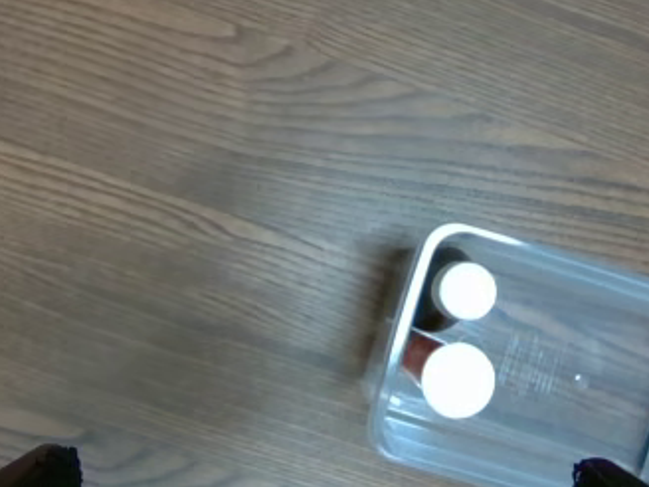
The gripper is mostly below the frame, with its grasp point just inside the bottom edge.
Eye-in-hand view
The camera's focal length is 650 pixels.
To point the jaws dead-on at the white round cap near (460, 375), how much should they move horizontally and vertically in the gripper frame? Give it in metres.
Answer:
right 0.063 metres, down 0.107 metres
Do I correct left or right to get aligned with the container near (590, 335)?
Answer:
right
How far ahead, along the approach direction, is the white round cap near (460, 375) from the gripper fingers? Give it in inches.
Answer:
6.7 inches
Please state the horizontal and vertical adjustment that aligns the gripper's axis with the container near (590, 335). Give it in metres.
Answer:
right 0.187 metres, down 0.176 metres
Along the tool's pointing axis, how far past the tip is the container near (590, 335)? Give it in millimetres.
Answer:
310 millimetres
